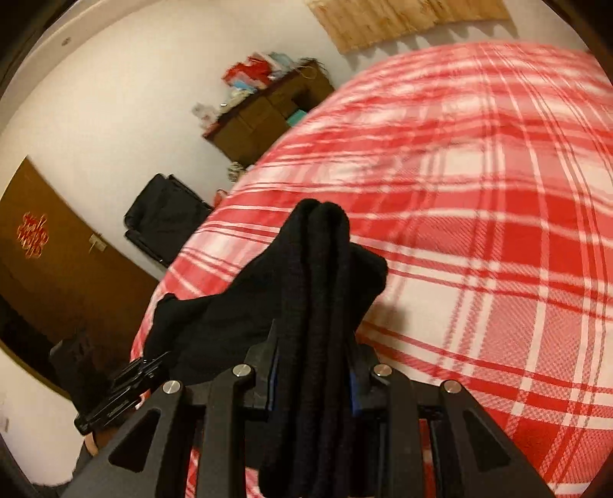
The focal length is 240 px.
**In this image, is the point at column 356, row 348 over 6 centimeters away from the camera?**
Yes

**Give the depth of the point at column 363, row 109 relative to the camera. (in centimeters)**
37 centimeters

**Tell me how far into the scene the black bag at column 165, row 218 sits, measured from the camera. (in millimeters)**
1510 millimeters

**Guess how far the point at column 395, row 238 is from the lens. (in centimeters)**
17 centimeters

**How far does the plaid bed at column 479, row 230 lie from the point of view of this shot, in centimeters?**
13 centimeters

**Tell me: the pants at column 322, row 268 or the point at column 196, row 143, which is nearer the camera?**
The pants at column 322, row 268

